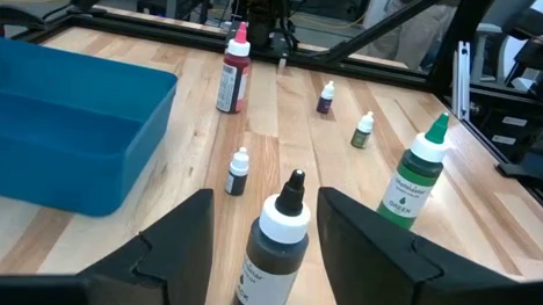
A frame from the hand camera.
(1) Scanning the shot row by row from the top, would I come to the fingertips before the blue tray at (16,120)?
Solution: no
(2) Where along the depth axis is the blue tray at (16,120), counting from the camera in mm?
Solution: 411
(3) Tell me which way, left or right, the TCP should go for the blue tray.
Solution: left
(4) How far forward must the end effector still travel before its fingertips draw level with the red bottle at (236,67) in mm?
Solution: 395
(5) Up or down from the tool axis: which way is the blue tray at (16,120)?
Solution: down
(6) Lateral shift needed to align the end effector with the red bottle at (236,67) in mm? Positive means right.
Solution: -10
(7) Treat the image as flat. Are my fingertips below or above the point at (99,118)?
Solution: below
